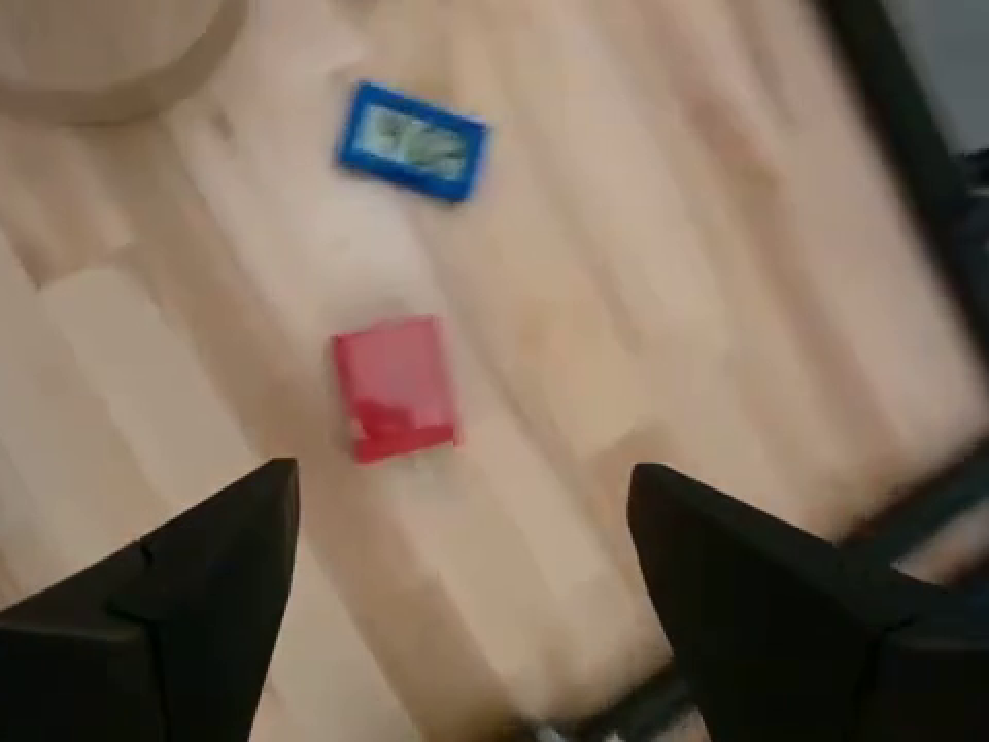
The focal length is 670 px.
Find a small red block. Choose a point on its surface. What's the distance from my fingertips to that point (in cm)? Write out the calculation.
Where the fingertips would meet: pixel (469, 487), depth ~ 10.9 cm
Small red block: pixel (398, 388), depth ~ 27.8 cm
Forward = object depth - fingertip depth = 27.8 - 10.9 = 16.9 cm
Right of the fingertips ~ -1.3 cm
Down from the fingertips ~ -1.2 cm
Distance = sqrt(forward**2 + right**2 + down**2) = sqrt(16.9**2 + (-1.3)**2 + (-1.2)**2) = 17.0 cm
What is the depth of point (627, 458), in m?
0.326
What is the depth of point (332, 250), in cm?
30.1
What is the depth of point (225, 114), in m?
0.293
